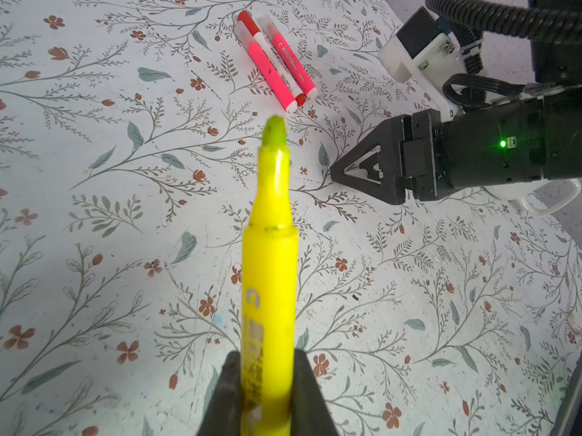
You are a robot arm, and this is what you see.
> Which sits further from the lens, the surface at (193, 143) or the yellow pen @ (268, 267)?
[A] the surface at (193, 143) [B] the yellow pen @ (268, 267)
[A]
